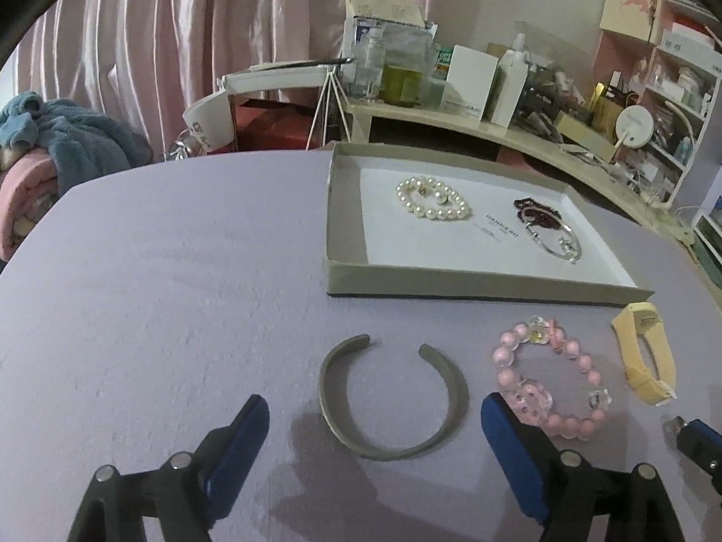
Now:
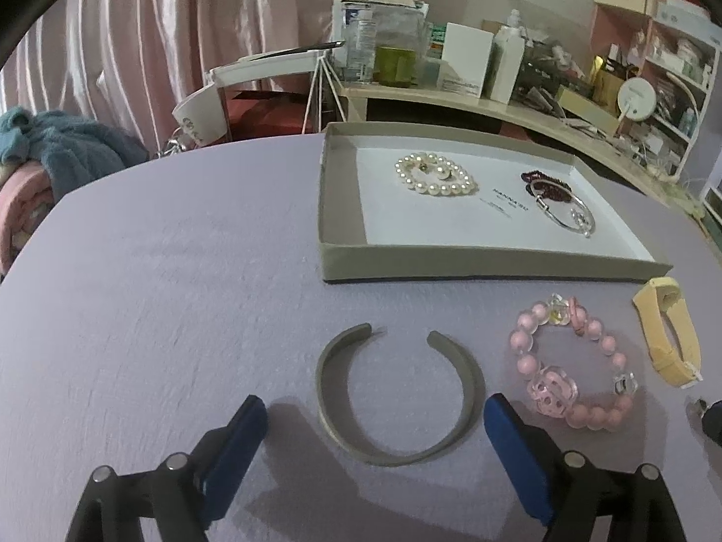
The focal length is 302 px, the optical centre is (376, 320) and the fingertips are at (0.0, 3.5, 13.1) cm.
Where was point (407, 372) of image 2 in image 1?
[399, 380]
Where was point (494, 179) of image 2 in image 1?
[488, 205]
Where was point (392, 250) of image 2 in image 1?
[390, 270]
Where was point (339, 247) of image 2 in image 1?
[344, 264]
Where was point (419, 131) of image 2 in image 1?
[421, 155]
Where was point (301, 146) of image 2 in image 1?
[307, 163]
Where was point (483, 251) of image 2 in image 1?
[472, 274]
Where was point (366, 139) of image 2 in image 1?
[370, 161]
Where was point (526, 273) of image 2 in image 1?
[512, 295]
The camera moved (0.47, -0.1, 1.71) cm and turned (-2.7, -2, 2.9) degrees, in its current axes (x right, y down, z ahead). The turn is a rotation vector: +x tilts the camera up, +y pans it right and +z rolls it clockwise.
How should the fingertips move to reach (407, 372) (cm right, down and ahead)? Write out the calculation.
In image 1: (399, 380)
Lens distortion: small
With the camera's turn undone = (399, 380) rotated by (2.7, 2, -2.9) degrees = (412, 364)
Shift in y = 364 - 372 = -8 px, too small to triangulate
Estimated depth: about 13.4 cm
Right of the camera = (x - centre x) * depth / focal length = (407 - 376) * 13.4 / 302 = 1.4 cm
Down from the camera = (y - centre y) * depth / focal length = (372 - 320) * 13.4 / 302 = 2.3 cm
From the fingertips = (right, down, depth) - fingertips = (1.4, 2.3, 13.4) - (0.0, 3.5, 13.1) = (1.4, -1.2, 0.3) cm
Would the fingertips close on that exact spot? maybe
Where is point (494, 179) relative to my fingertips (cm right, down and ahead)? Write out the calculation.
In image 1: (488, 205)
Lens distortion: too large to triangulate
Estimated depth: about 24.9 cm
Right of the camera: about 11.2 cm
Down from the camera: about -13.4 cm
From the fingertips = (right, down, depth) - fingertips = (11.2, -13.4, 24.9) - (0.0, 3.5, 13.1) = (11.2, -16.9, 11.8) cm
Would the fingertips close on that exact spot? no
